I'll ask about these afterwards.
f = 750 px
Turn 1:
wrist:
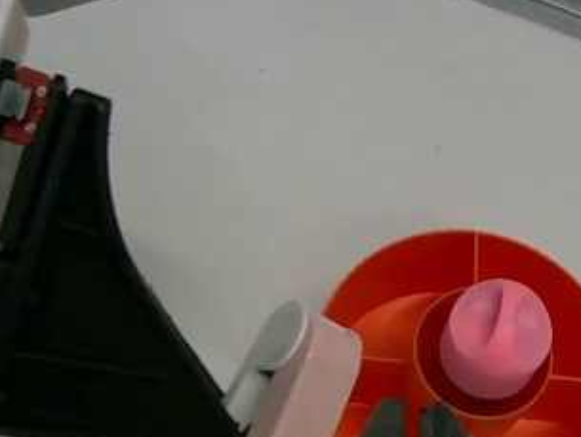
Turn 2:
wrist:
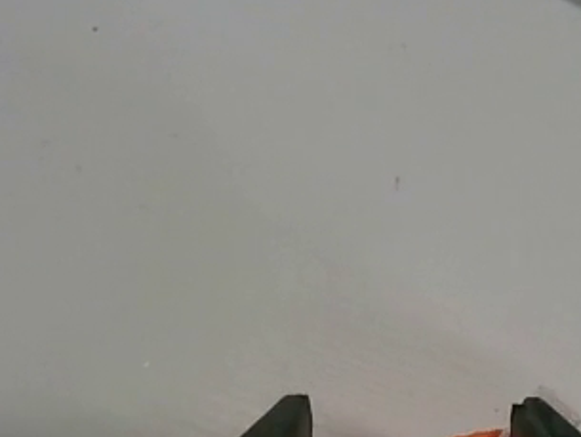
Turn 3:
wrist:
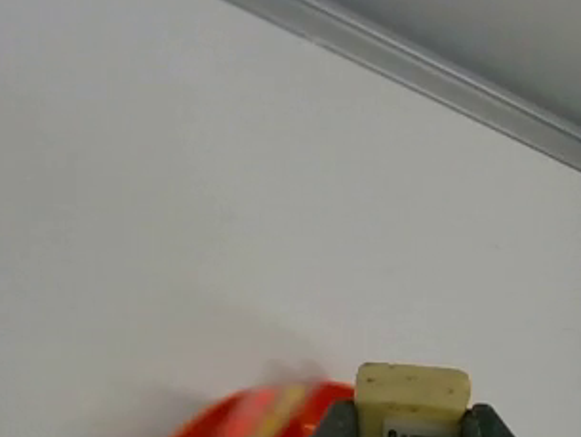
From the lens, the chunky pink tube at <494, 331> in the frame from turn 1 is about 27.7 cm away.
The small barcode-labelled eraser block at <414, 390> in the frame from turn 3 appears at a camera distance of 13.2 cm.
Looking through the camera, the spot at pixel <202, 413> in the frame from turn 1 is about 25.2 cm away.
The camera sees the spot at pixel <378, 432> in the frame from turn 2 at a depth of 27.1 cm.
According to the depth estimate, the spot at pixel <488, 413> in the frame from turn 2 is 28.1 cm from the camera.
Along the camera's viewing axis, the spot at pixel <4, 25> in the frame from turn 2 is 31.9 cm out.
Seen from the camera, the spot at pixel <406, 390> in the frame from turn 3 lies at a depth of 13.2 cm.
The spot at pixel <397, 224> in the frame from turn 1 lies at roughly 48.3 cm from the camera.
